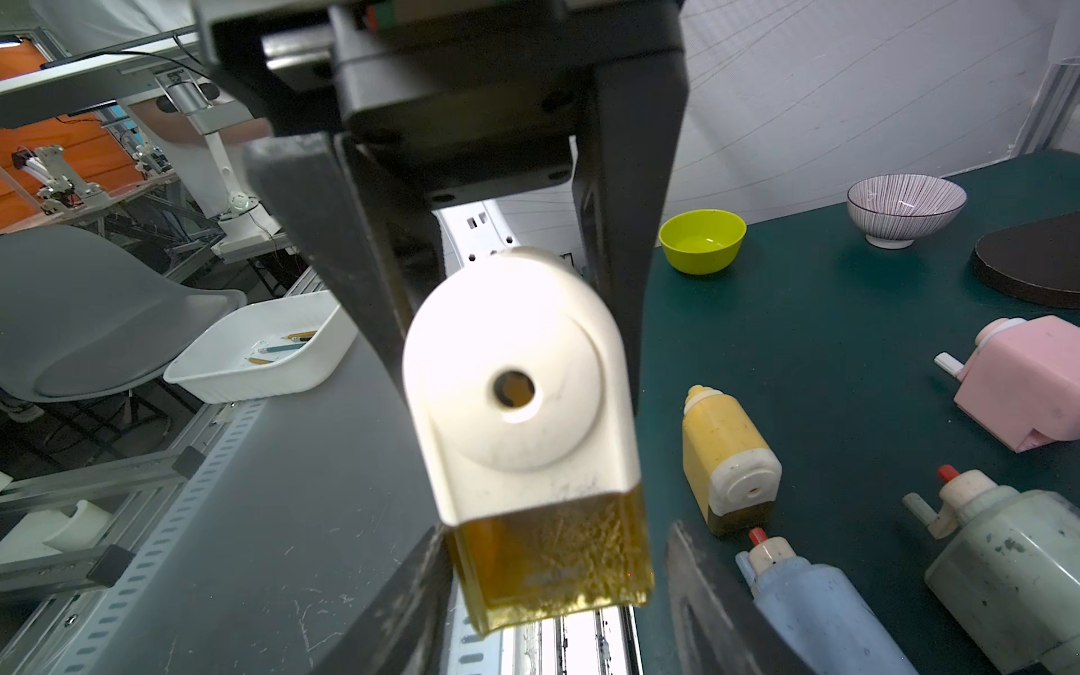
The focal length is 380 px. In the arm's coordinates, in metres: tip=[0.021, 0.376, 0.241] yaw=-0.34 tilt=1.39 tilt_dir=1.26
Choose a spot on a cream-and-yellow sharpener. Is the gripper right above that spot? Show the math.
Cream-and-yellow sharpener: at (512, 361)
Going straight down, the gripper lands at: (556, 545)
Offset right in the picture ≈ 0.002 m
Offset up in the picture ≈ 0.008 m
Picture right, in the arm's axes = (cos(yaw), sin(yaw)) = (cos(-0.34), sin(-0.34)) = (0.943, -0.333)
Picture up, in the arm's axes = (-sin(yaw), cos(yaw)) = (0.333, 0.943)
Move = offset right · picture right + offset up · picture up = 0.002 · (0.943, -0.333) + 0.008 · (0.333, 0.943) = (0.005, 0.007) m
Target = tip + move = (0.021, 0.376) + (0.005, 0.007) = (0.026, 0.383) m
Length of the move = √(0.005² + 0.007²) = 0.009 m
Lined up (within 0.02 m)? 0.009 < 0.02, so yes
